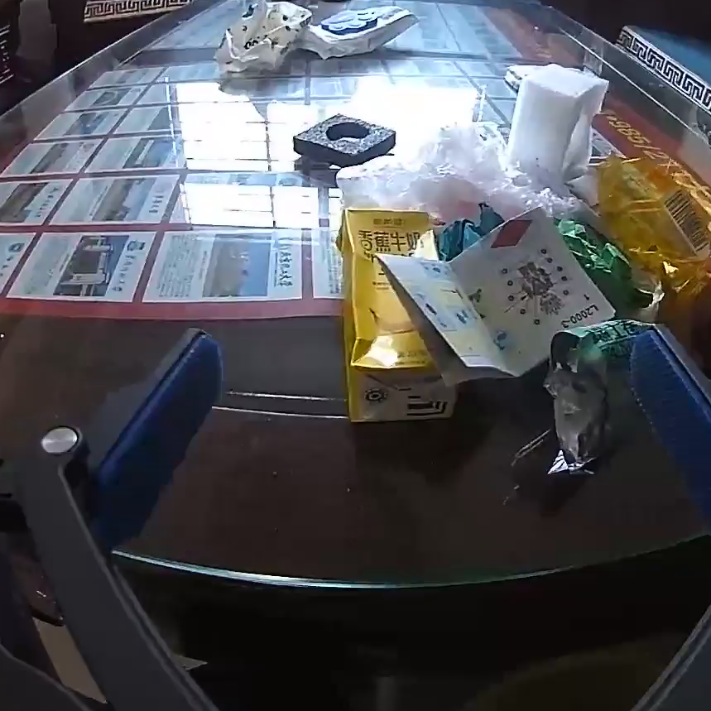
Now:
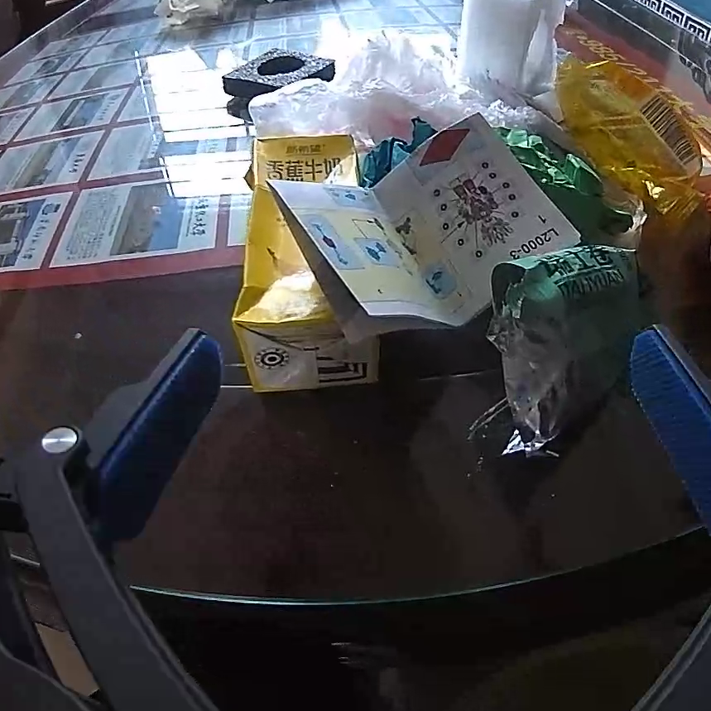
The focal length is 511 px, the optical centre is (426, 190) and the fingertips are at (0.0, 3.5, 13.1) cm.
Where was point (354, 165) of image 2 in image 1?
[433, 240]
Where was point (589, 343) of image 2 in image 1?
[620, 396]
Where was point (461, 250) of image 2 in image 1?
[522, 318]
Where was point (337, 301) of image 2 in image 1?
[438, 355]
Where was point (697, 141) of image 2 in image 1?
[709, 226]
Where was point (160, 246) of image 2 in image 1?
[251, 292]
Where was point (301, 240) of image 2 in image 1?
[410, 306]
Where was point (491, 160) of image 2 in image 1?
[548, 248]
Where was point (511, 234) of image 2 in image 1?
[562, 308]
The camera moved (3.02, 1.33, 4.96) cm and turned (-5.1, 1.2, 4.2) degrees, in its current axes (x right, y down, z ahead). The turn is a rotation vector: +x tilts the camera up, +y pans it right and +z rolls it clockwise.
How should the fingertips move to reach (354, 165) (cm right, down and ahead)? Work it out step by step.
In image 1: (433, 240)
Lens distortion: small
Corrected for the turn = (433, 240) rotated by (5.1, -1.2, -4.2) degrees = (424, 194)
Parallax in x = 424 - 354 = 70 px
Pixels from centre = 424 - 426 = -2 px
Depth = (focal length * move right - pixels from centre * move ahead) / parallax = (511 * 3.02 - (-2) * 4.96) / 70 = (1543.22 - (-9.92)) / 70 = 1553.14 / 70 = 22.2 cm
Right of the camera = (x - centre x) * depth / focal length = (354 - 426) * 22.2 / 511 = -3.1 cm
Down from the camera = (y - centre y) * depth / focal length = (165 - 190) * 22.2 / 511 = -1.1 cm
Offset = (right, down, depth) - fingertips = (-3.1, -1.1, 22.2) - (0.0, 3.5, 13.1) = (-3.1, -4.6, 9.1) cm
Between the fingers? no
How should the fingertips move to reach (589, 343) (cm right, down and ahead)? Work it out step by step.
In image 1: (620, 396)
Lens distortion: too large to triangulate
Estimated depth: about 14.3 cm
Right of the camera: about 4.9 cm
Down from the camera: about 4.6 cm
Offset = (right, down, depth) - fingertips = (4.9, 4.6, 14.3) - (0.0, 3.5, 13.1) = (4.9, 1.1, 1.2) cm
Between the fingers? maybe
